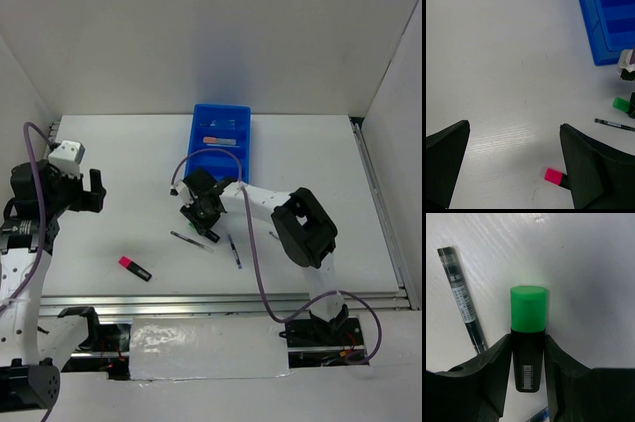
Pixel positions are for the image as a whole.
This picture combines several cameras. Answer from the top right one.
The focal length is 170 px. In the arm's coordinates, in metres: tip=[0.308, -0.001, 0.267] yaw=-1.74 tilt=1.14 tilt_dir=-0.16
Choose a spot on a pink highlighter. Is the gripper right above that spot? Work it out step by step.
Pink highlighter: at (554, 175)
Going straight down, the gripper lands at: (521, 141)
Error right in the picture ≈ 0.070 m
Error up in the picture ≈ -0.073 m
Picture right, in the arm's axes = (cos(yaw), sin(yaw)) = (cos(-1.74), sin(-1.74)) = (-0.168, -0.986)
Picture up, in the arm's axes = (-sin(yaw), cos(yaw)) = (0.986, -0.168)
Move = error right * picture right + error up * picture up = 0.070 * (-0.168, -0.986) + (-0.073) * (0.986, -0.168) = (-0.084, -0.057) m
Goal = tip + move = (0.308, -0.001) + (-0.084, -0.057) = (0.224, -0.058) m
Distance to move = sqrt((-0.084)^2 + (-0.057)^2) = 0.102 m
Lined up (within 0.02 m)? 0.102 >= 0.02, so no
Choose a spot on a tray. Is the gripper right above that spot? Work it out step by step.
Tray: at (599, 39)
Going straight down, the gripper lands at: (521, 141)
Error right in the picture ≈ 0.181 m
Error up in the picture ≈ 0.229 m
Picture right, in the arm's axes = (cos(yaw), sin(yaw)) = (cos(-1.74), sin(-1.74)) = (-0.168, -0.986)
Picture up, in the arm's axes = (-sin(yaw), cos(yaw)) = (0.986, -0.168)
Move = error right * picture right + error up * picture up = 0.181 * (-0.168, -0.986) + 0.229 * (0.986, -0.168) = (0.195, -0.217) m
Goal = tip + move = (0.308, -0.001) + (0.195, -0.217) = (0.503, -0.218) m
Distance to move = sqrt(0.195^2 + (-0.217)^2) = 0.292 m
Lined up (within 0.02 m)? 0.292 >= 0.02, so no
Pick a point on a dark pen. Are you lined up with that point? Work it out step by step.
Dark pen: at (625, 126)
Going straight down, the gripper lands at: (521, 141)
Error right in the picture ≈ 0.240 m
Error up in the picture ≈ 0.032 m
Picture right, in the arm's axes = (cos(yaw), sin(yaw)) = (cos(-1.74), sin(-1.74)) = (-0.168, -0.986)
Picture up, in the arm's axes = (-sin(yaw), cos(yaw)) = (0.986, -0.168)
Move = error right * picture right + error up * picture up = 0.240 * (-0.168, -0.986) + 0.032 * (0.986, -0.168) = (-0.009, -0.242) m
Goal = tip + move = (0.308, -0.001) + (-0.009, -0.242) = (0.299, -0.243) m
Distance to move = sqrt((-0.009)^2 + (-0.242)^2) = 0.242 m
Lined up (within 0.02 m)? 0.242 >= 0.02, so no
